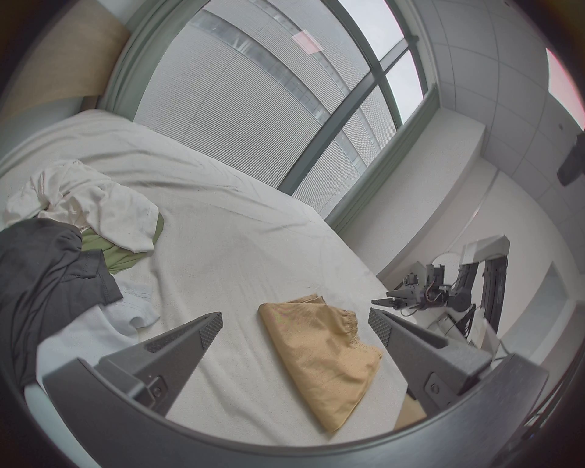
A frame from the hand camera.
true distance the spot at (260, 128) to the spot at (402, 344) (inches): 53.9
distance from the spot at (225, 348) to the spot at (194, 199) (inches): 16.1
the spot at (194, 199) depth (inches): 16.7
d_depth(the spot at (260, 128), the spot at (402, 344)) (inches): 40.1
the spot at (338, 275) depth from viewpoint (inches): 26.0
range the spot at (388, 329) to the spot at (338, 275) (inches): 24.8
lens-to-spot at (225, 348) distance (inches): 7.6
